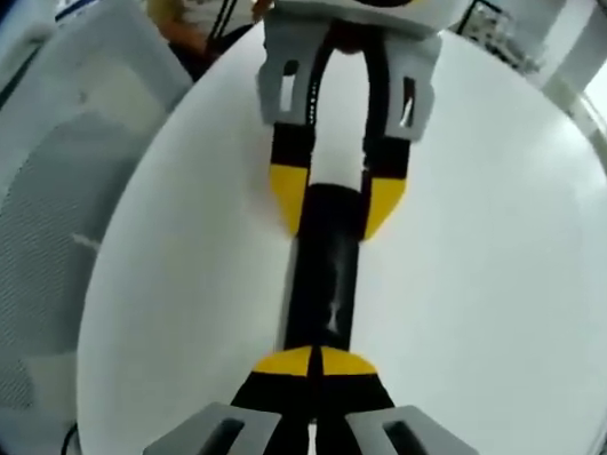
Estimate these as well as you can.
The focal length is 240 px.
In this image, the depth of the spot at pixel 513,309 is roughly 146 millimetres.
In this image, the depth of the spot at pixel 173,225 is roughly 160 millimetres.
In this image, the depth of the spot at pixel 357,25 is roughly 88 millimetres.
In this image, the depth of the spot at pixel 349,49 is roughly 118 millimetres.
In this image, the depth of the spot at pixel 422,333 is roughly 141 millimetres.
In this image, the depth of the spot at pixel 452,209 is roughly 177 millimetres.
